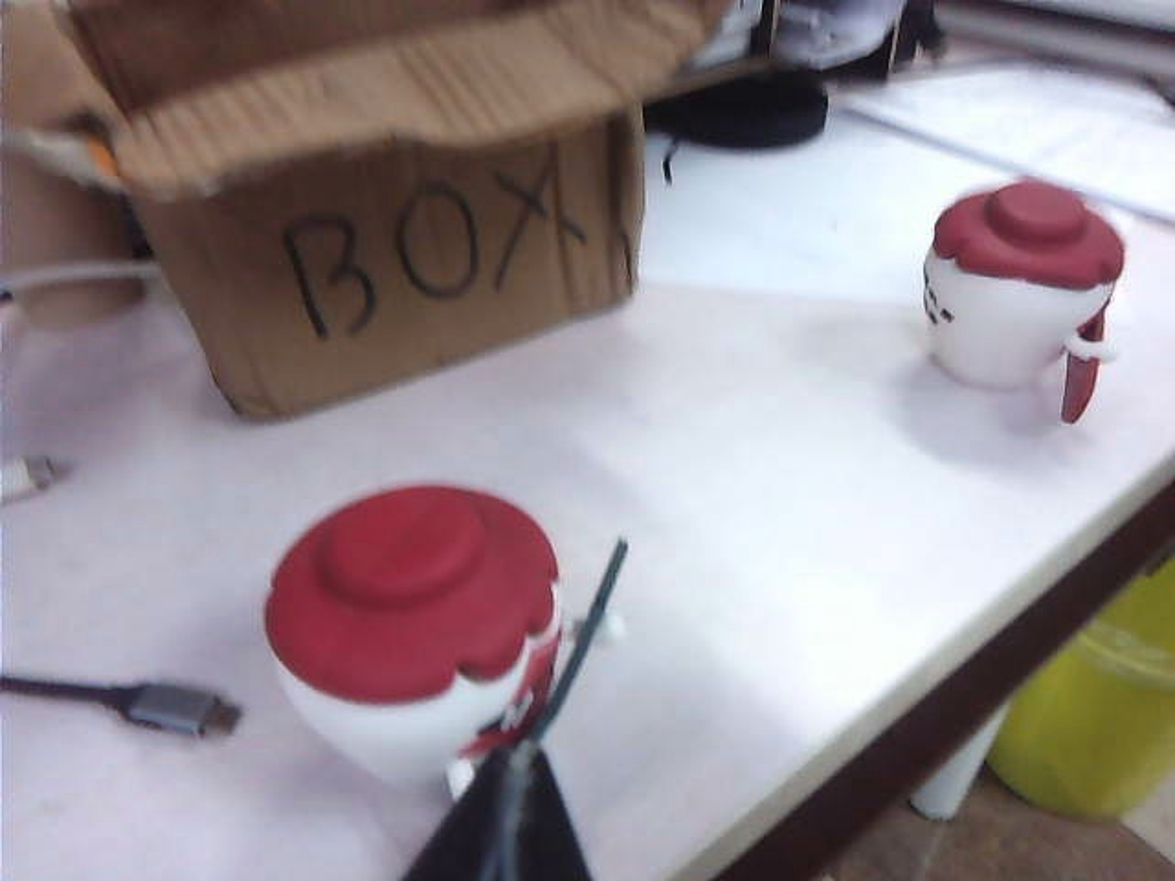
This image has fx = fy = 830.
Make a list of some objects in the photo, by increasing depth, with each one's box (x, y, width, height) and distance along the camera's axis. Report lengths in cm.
red and white jar: [264, 486, 296, 296]; 17.2 cm
red and white jar: [923, 180, 201, 242]; 29.5 cm
cardboard box: [70, 0, 659, 417]; 30.2 cm
white cable connector: [0, 457, 61, 46]; 30.6 cm
yellow-green bucket: [988, 560, 187, 259]; 79.4 cm

